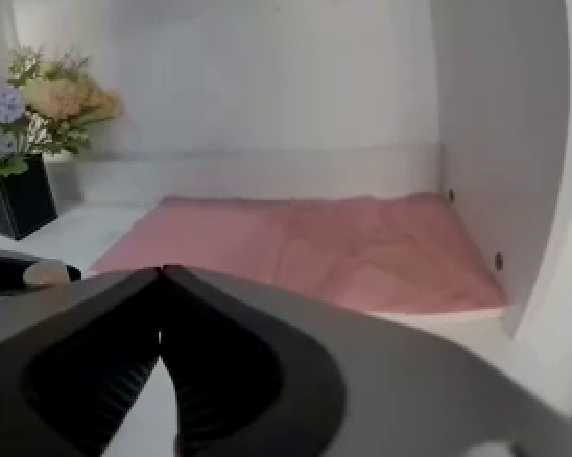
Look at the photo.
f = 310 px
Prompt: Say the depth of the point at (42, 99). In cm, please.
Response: 32.7

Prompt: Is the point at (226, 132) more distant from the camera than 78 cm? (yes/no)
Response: no

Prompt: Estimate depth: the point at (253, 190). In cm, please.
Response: 44.9

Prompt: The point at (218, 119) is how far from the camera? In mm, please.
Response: 417

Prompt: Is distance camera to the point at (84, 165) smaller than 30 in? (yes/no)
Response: yes

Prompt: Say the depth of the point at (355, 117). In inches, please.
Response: 15.8

